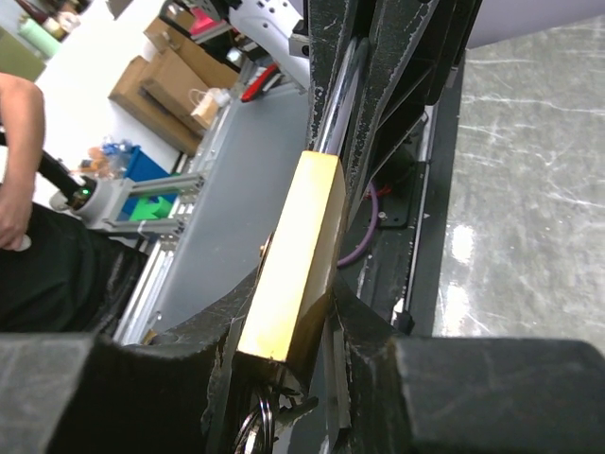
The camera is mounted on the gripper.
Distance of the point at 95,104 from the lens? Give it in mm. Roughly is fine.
~2185 mm
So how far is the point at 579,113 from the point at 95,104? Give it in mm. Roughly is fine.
~2417 mm
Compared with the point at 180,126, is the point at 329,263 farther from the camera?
no
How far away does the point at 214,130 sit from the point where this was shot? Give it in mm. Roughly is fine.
~949 mm
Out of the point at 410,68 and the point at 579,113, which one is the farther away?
the point at 579,113
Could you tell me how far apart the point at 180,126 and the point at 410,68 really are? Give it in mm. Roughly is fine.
~2545 mm
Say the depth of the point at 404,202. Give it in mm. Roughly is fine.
~543 mm
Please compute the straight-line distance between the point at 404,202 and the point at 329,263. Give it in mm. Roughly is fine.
~450 mm
